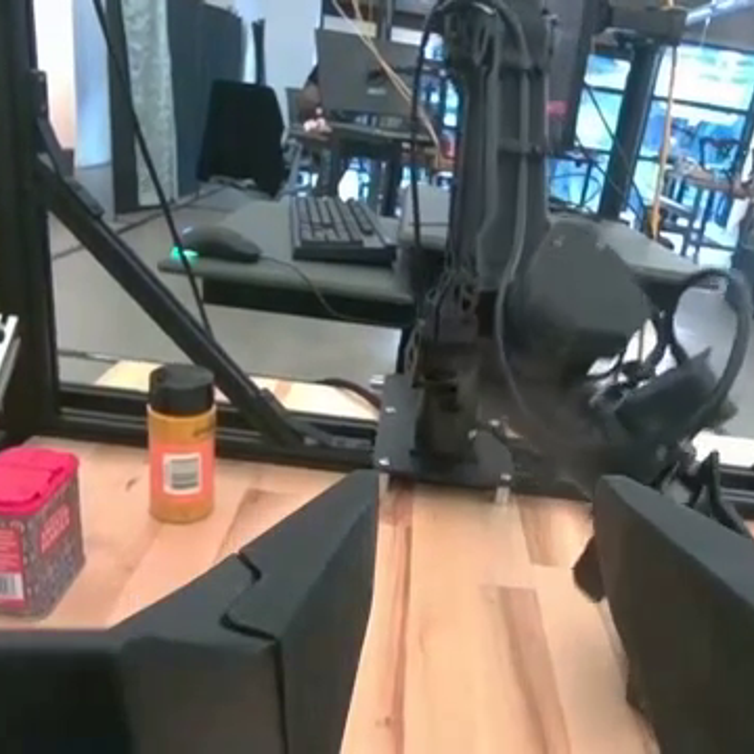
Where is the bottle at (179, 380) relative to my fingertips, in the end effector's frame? left: 7.6in / down: 4.4in / forward: 13.9in
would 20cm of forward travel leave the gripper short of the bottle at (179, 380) yes
